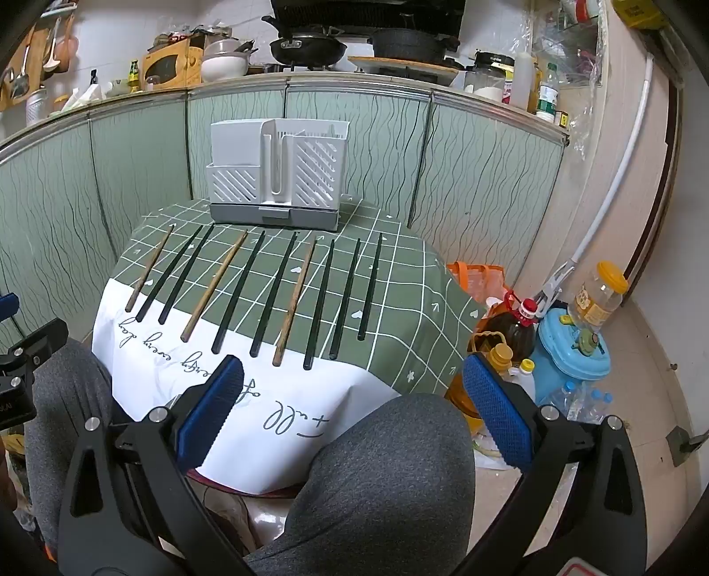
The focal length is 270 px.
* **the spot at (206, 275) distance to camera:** 13.2 in.
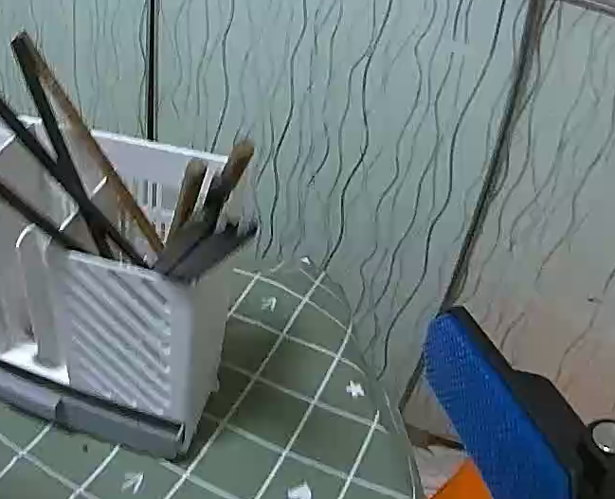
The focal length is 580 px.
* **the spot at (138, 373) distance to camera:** 12.7 in.
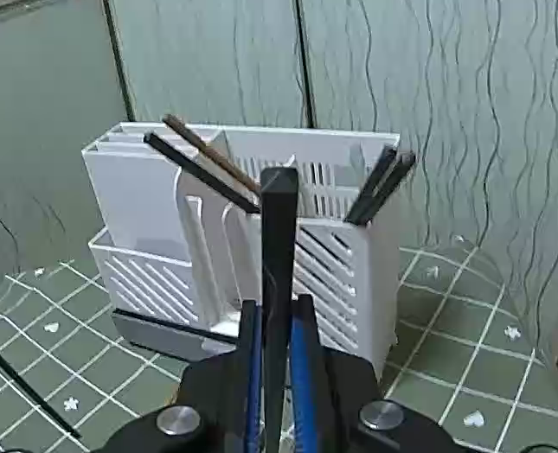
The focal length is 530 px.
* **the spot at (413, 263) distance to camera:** 20.9 in.
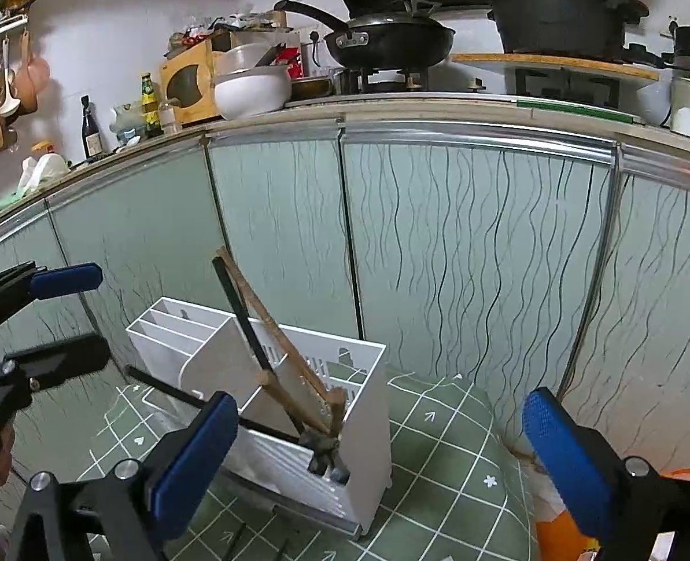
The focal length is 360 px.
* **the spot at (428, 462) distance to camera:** 13.3 in.
